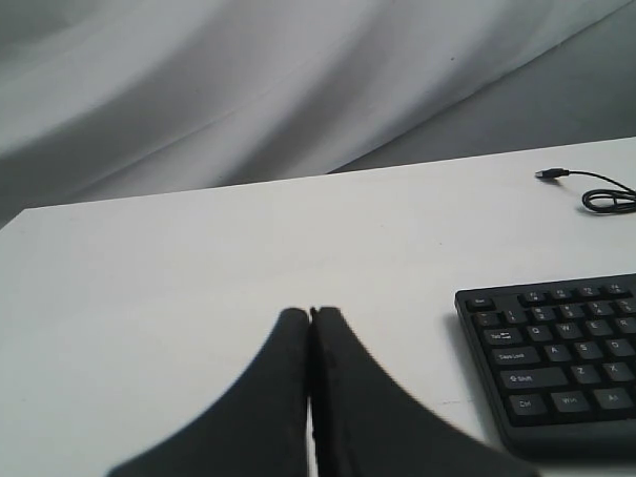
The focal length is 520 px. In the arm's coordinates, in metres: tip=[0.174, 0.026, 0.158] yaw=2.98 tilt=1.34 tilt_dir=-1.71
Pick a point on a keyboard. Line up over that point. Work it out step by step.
Keyboard: pixel (569, 357)
Where the gripper would land: below the picture
Gap right in the picture ~ 0.139 m
Gap up in the picture ~ 0.138 m
Picture right, in the arm's axes = (cos(yaw), sin(yaw)) = (cos(2.98), sin(2.98)) = (-0.987, 0.161)
Picture up, in the arm's axes = (-sin(yaw), cos(yaw)) = (-0.161, -0.987)
Move = gap right * picture right + gap up * picture up = 0.139 * (-0.987, 0.161) + 0.138 * (-0.161, -0.987) = (-0.159, -0.114) m
New position = tip + move = (0.174, 0.026) + (-0.159, -0.114) = (0.015, -0.088) m
Distance to move = sqrt((-0.159)**2 + (-0.114)**2) = 0.196 m
Lined up already (within 0.02 m)? 0.196 >= 0.02, so no
